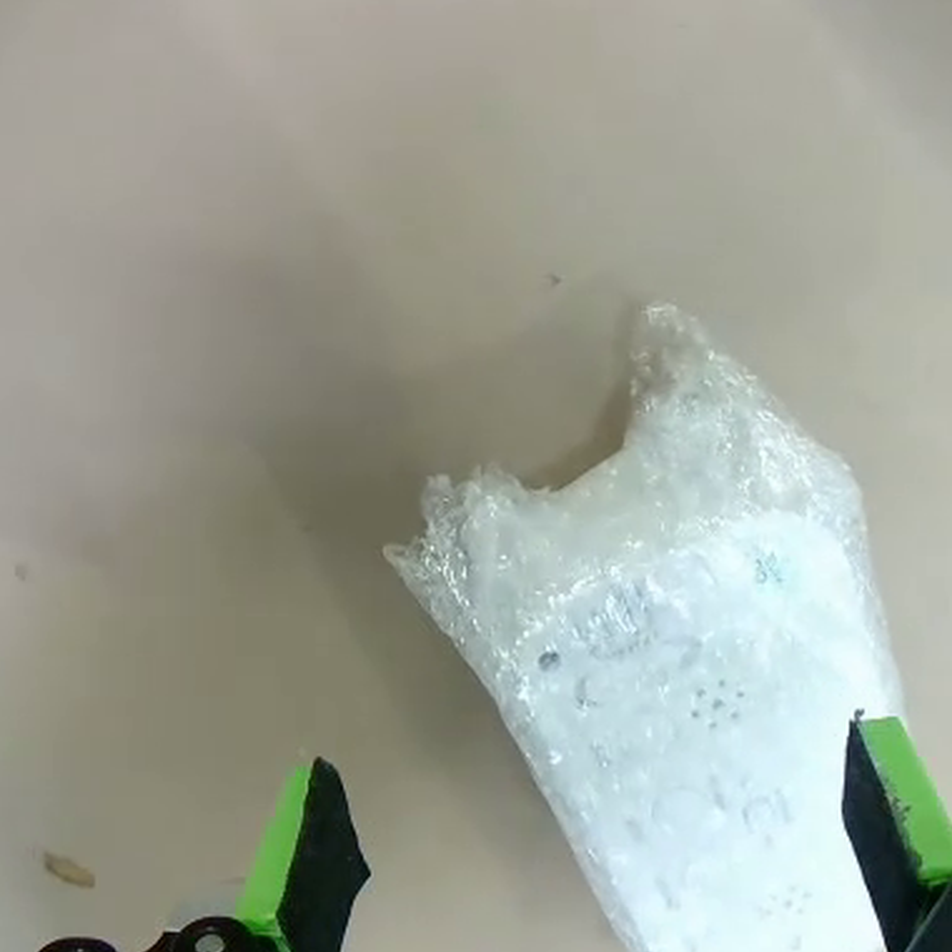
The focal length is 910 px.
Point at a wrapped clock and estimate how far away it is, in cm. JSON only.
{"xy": [682, 672], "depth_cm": 17.2}
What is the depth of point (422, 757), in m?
0.23
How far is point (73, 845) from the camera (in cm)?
22.8
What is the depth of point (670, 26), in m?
0.18
